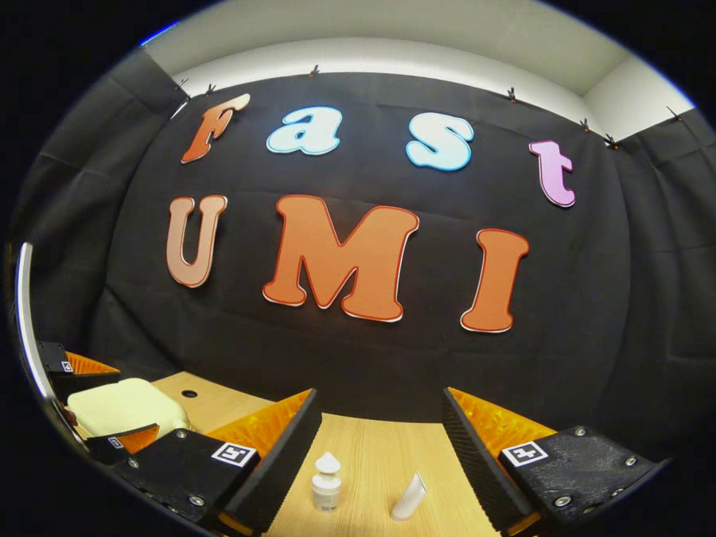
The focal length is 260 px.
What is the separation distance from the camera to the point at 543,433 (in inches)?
2.40

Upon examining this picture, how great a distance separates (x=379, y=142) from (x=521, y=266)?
0.53m

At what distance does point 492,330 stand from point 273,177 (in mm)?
737

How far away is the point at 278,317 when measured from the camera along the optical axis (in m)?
0.62

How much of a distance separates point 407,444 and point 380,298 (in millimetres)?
446

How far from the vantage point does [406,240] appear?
0.59 m

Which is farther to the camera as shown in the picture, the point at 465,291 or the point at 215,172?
the point at 215,172

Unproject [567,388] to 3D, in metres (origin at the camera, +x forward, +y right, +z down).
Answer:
(0.527, 0.673, 0.437)

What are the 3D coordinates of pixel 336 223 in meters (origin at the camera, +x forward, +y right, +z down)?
(0.605, -0.051, -0.124)

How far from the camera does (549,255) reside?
1.832 feet

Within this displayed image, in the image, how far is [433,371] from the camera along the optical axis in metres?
0.59

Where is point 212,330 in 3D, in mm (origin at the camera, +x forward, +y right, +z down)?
(649, -437, 200)

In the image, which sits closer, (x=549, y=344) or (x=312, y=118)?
(x=549, y=344)

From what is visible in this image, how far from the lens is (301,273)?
60.9 centimetres

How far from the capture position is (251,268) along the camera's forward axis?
0.62 meters

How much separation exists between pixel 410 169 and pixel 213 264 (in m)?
0.60

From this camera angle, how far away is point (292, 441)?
86 mm

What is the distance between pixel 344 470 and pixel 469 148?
3.154 feet

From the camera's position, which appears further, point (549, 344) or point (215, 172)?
point (215, 172)

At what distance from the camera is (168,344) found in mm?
656

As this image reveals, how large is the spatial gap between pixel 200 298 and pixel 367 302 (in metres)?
0.49
